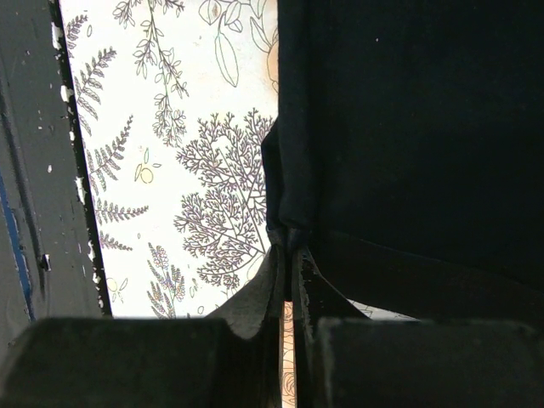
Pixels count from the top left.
depth at the spot at pixel 371,169 (centimeters): 13
closer: the spot at pixel 501,263 or the spot at pixel 246,119: spot at pixel 501,263
true distance the spot at pixel 371,169 to the spot at pixel 423,163 (centimeters): 2
range to the spot at pixel 423,163 (centimeters): 13
